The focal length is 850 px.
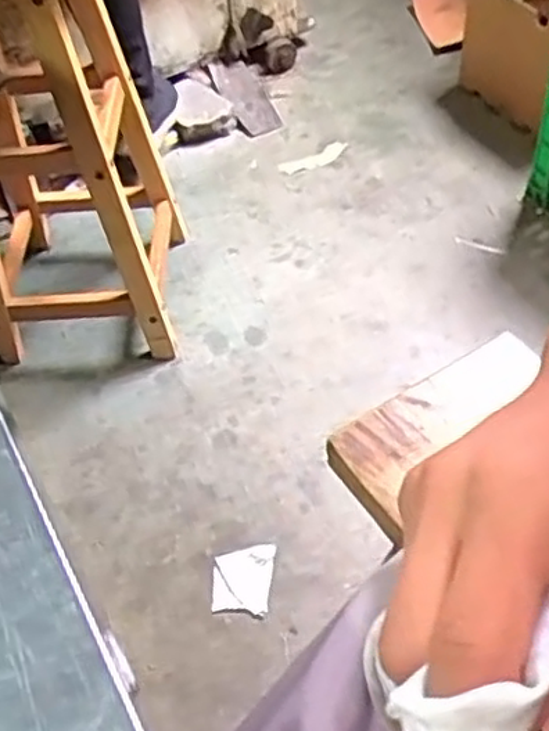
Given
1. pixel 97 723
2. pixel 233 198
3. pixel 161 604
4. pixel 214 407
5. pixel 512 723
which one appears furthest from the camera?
pixel 233 198

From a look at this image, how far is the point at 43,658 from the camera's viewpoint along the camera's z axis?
0.274 m

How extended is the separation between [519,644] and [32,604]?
0.162m

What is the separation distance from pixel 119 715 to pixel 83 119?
2.926ft

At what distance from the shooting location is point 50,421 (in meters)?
1.248

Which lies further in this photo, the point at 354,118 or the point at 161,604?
the point at 354,118

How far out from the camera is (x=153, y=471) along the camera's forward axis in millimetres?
1204

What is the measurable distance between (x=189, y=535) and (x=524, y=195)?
0.857m

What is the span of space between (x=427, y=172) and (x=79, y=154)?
2.462 ft

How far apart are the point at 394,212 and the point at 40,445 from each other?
0.741 m

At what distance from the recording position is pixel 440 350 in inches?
52.72

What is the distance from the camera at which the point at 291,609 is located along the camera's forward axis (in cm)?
107.4

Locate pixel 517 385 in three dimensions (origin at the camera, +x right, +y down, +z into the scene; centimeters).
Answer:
(17.1, 1.4, 60.7)

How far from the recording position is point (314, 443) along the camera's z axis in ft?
3.992

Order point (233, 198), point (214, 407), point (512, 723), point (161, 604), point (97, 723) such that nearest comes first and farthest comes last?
point (512, 723) < point (97, 723) < point (161, 604) < point (214, 407) < point (233, 198)

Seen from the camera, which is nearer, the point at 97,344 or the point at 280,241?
the point at 97,344

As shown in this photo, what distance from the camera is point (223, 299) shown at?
141.6 centimetres

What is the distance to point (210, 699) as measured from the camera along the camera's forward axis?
100.1 centimetres

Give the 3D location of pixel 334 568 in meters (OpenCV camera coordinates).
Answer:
(0.078, 0.262, 1.110)

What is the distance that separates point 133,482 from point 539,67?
1153 mm

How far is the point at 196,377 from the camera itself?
1.307 metres

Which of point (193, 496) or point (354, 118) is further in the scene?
point (354, 118)

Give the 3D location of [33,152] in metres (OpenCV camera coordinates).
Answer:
(-0.310, -0.275, 1.088)
